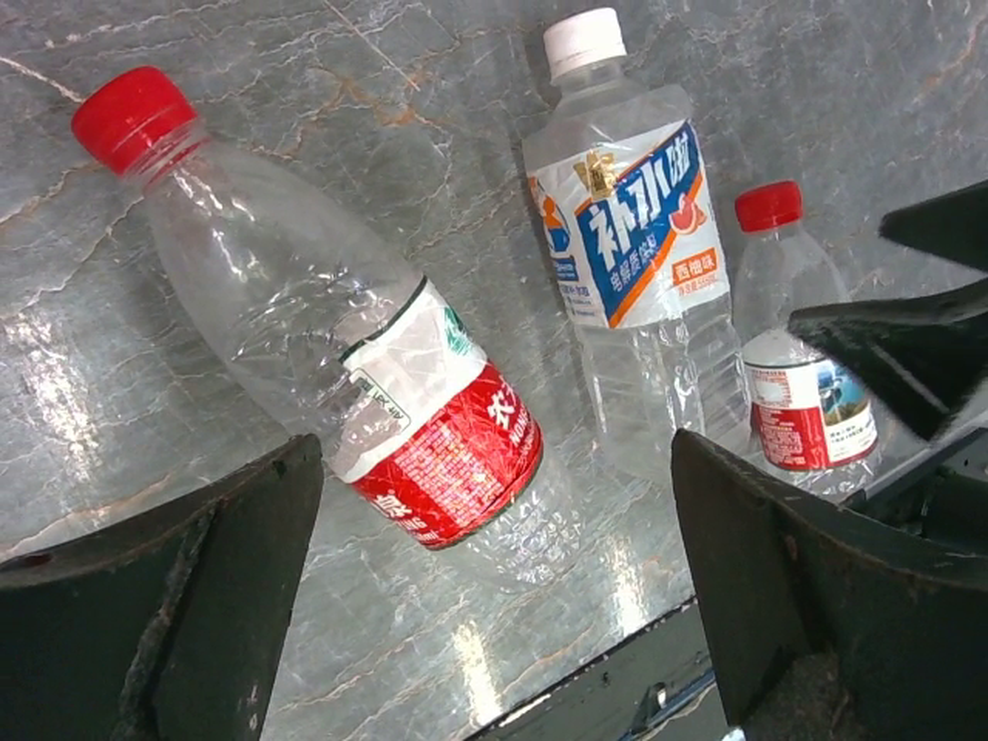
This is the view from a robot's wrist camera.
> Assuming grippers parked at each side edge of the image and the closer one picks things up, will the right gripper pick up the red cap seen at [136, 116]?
no
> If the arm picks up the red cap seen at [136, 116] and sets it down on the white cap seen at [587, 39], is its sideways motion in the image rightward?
yes
